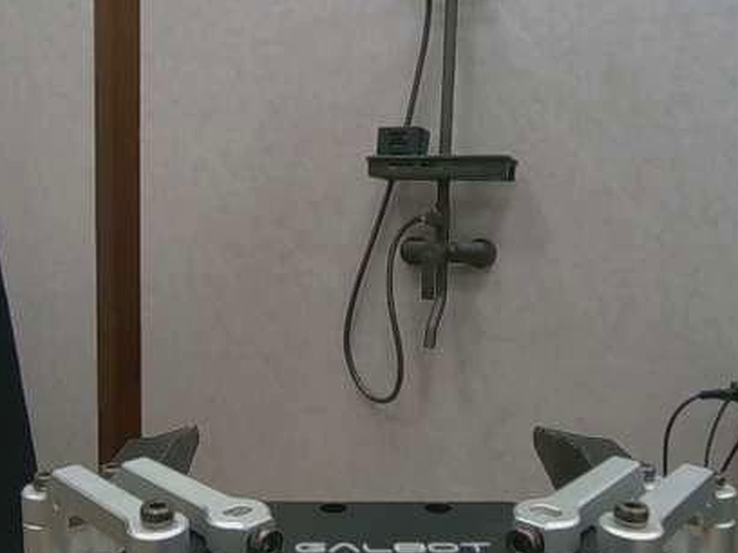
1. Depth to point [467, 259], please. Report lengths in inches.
56.5 in
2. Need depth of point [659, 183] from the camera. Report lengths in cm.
133.9 cm
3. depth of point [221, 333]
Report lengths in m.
1.701 m
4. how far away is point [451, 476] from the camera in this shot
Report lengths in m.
1.517 m
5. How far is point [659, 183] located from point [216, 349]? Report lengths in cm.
104.4 cm
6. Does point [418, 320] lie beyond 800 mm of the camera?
Yes
